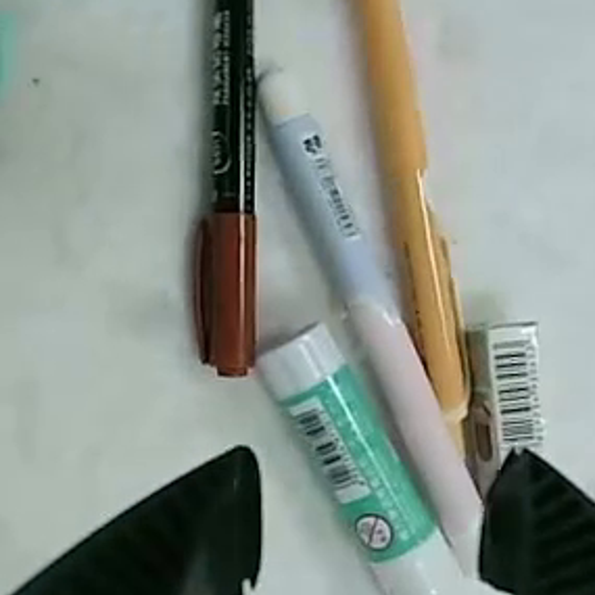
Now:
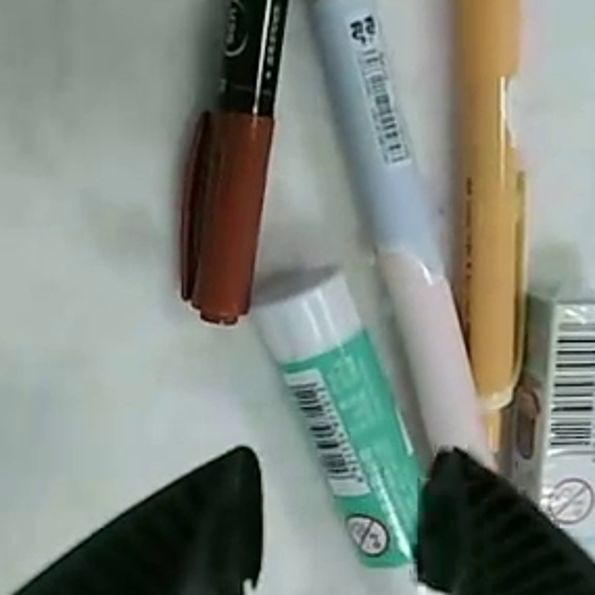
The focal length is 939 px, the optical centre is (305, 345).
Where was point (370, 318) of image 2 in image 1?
[349, 358]
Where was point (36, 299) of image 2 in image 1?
[85, 374]
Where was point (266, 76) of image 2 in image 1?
[246, 184]
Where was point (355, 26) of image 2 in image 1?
[307, 142]
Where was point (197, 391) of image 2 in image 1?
[218, 436]
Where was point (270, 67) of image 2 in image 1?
[249, 178]
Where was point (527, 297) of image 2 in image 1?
[465, 332]
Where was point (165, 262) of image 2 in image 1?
[183, 333]
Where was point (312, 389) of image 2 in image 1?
[314, 414]
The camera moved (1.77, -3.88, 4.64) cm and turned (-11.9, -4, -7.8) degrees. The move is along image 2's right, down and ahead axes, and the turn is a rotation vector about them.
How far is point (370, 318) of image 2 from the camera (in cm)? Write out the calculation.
In image 1: (349, 358)
Lens distortion: small
With the camera's turn undone = (349, 358) rotated by (11.9, 4, 7.8) degrees = (428, 171)
Parallax in y = 171 - 318 = -147 px
Pixels from centre = 171 - 345 = -174 px
Depth = (focal length * move down - pixels from centre * move ahead) / parallax = (939 * (-3.88) - (-174) * 4.64) / (-147) = (-3643.32 - (-807.36)) / (-147) = -2835.96 / (-147) = 19.3 cm
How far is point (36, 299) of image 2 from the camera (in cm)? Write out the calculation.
In image 1: (85, 374)
Lens distortion: small
With the camera's turn undone = (85, 374) rotated by (11.9, 4, 7.8) degrees = (161, 153)
Parallax in y = 153 - 299 = -146 px
Pixels from centre = 153 - 345 = -192 px
Depth = (focal length * move down - pixels from centre * move ahead) / parallax = (939 * (-3.88) - (-192) * 4.64) / (-146) = (-3643.32 - (-890.88)) / (-146) = -2752.44 / (-146) = 18.9 cm
